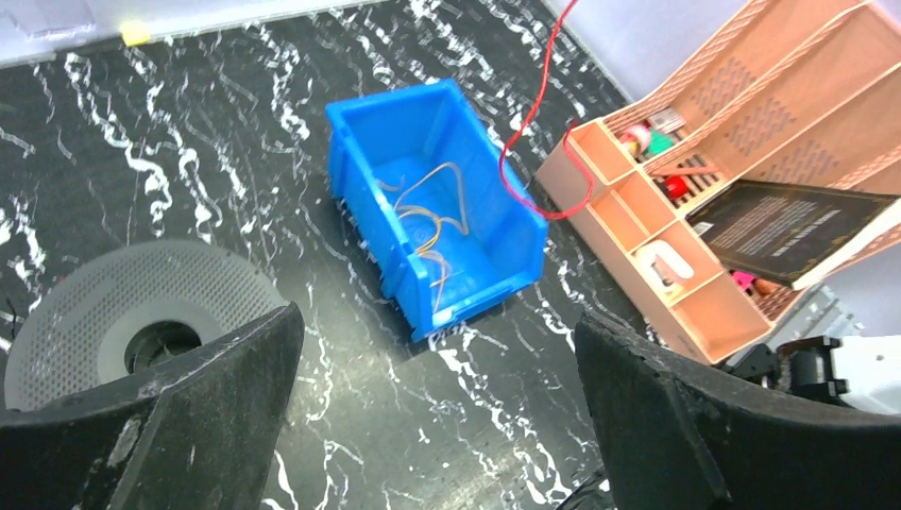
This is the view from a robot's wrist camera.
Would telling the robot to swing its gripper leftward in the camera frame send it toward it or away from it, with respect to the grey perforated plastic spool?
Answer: Toward it
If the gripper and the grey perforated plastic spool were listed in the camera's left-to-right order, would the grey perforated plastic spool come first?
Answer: Yes
